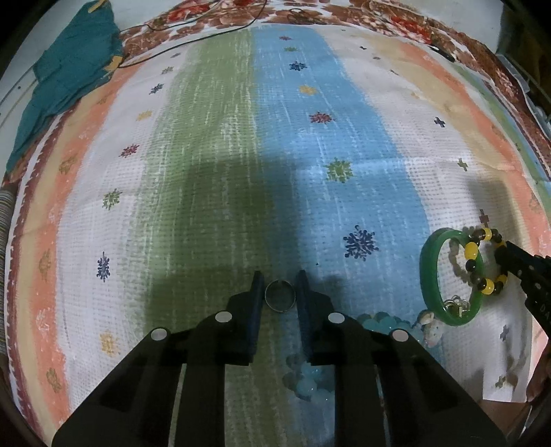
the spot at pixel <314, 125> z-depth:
16.6 centimeters
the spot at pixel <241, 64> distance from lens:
21.4 centimeters
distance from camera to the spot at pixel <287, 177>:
14.8 centimeters
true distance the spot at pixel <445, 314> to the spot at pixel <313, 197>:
12.7 centimeters
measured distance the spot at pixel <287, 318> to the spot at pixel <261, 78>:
23.8 centimeters
